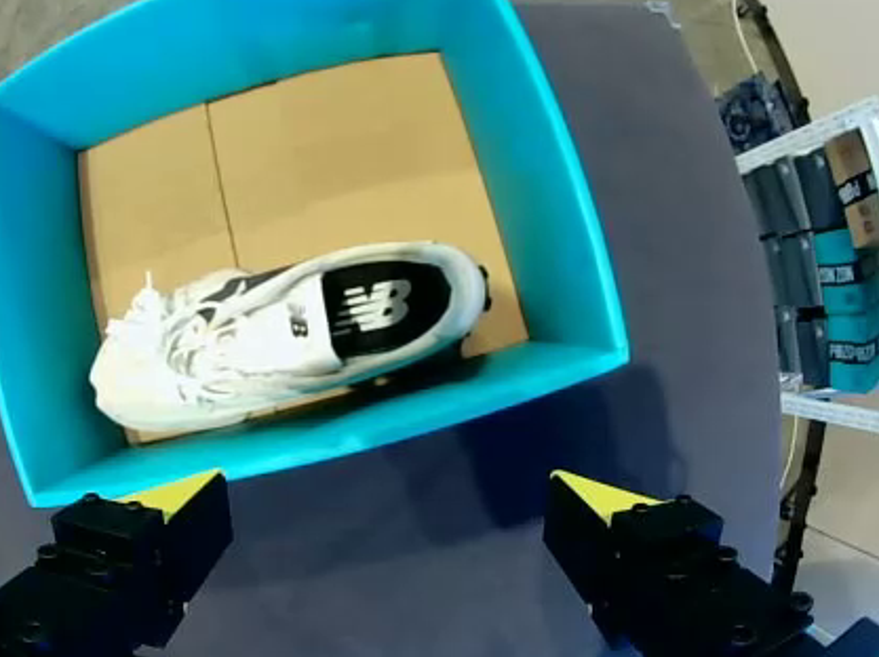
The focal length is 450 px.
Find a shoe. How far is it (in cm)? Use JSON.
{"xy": [237, 346], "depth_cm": 24.2}
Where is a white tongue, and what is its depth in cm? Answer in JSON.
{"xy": [283, 337], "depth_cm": 23.6}
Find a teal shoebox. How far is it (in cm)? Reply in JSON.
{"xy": [268, 20], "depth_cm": 26.1}
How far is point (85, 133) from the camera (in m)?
0.305
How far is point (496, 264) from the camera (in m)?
0.346
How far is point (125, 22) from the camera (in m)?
0.207
